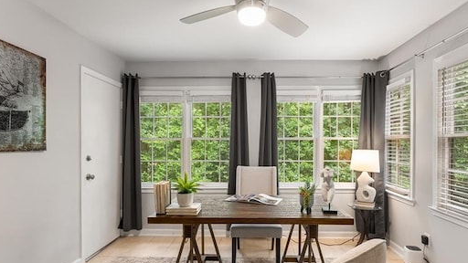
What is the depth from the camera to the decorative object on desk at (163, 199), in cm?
234.8
